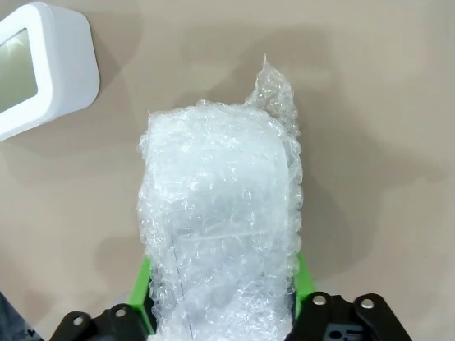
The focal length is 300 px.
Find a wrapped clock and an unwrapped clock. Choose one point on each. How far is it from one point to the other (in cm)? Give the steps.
Wrapped clock: at (218, 218), depth ≈ 10.2 cm
Unwrapped clock: at (16, 74), depth ≈ 13.5 cm
Offset across the image ≈ 13.7 cm
Depth offset = 13.5 − 10.2 = 3.3 cm
Total distance = √(offset across the image² + depth offset²) = √(13.7² + 3.3²) = 14.1 cm
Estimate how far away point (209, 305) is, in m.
0.113
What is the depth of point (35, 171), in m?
0.214
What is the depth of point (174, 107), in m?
0.174
